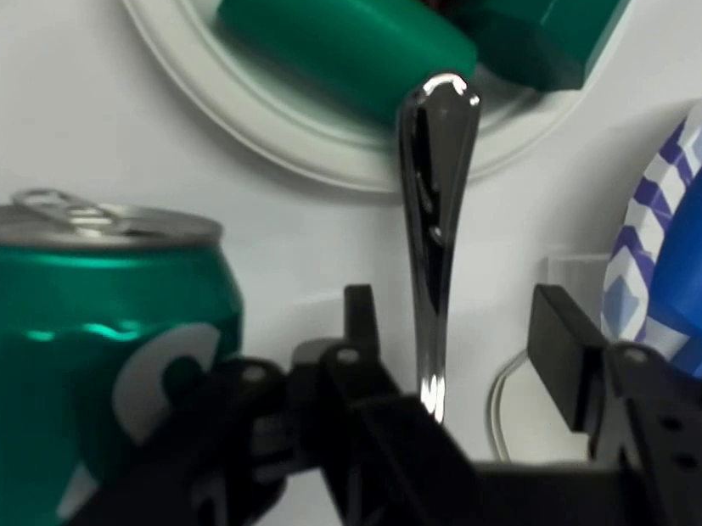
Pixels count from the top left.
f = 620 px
1. Find out if the surface at (283, 57) is farther than 7cm from the camera
Answer yes or no.
yes
2. Quick check: how far is the surface at (312, 372) from the surface at (99, 276)? I need it in cm. A rough figure will do. Just the number.
5
3. Estimate the camera's range to the surface at (681, 300). I need it in cm. A rough figure will do. Just the number.
21
4. Estimate the true distance between the surface at (283, 57) and the surface at (68, 36). I need it in cm. A rough figure will do. Just the number.
5
